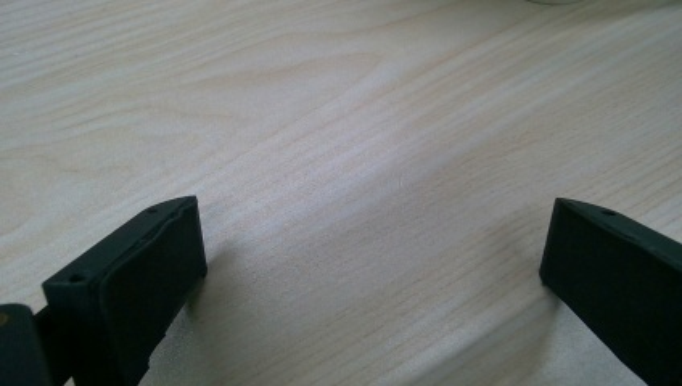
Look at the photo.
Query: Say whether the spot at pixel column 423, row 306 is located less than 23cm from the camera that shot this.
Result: Yep
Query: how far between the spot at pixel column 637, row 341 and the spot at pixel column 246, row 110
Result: Around 12.0cm
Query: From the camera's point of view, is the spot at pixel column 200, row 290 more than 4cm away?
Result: Yep
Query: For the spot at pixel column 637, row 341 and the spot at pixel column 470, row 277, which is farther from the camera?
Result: The spot at pixel column 470, row 277
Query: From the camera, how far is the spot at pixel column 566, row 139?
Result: Around 11.7cm
